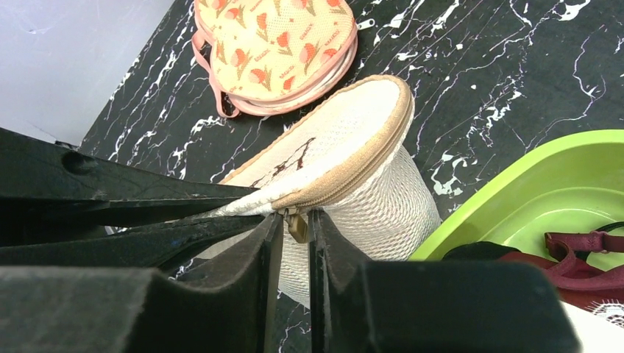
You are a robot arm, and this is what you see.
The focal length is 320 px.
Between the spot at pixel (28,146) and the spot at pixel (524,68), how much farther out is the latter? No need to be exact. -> The spot at pixel (524,68) sits deeper in the scene than the spot at pixel (28,146), by 0.20 m.
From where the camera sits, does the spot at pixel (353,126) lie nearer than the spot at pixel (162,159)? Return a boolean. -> True
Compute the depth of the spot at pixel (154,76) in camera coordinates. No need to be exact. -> The depth of the spot at pixel (154,76) is 0.54 m.
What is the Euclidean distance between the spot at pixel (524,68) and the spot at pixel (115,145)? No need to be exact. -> The actual distance between the spot at pixel (524,68) and the spot at pixel (115,145) is close to 0.59 m.
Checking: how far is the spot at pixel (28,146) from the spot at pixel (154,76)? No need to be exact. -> The actual distance between the spot at pixel (28,146) and the spot at pixel (154,76) is close to 0.52 m.
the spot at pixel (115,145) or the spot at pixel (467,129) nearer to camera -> Out of the spot at pixel (115,145) and the spot at pixel (467,129), closest to the camera is the spot at pixel (467,129).
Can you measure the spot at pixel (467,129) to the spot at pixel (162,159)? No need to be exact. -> From the spot at pixel (467,129) to the spot at pixel (162,159) it is 0.41 m.
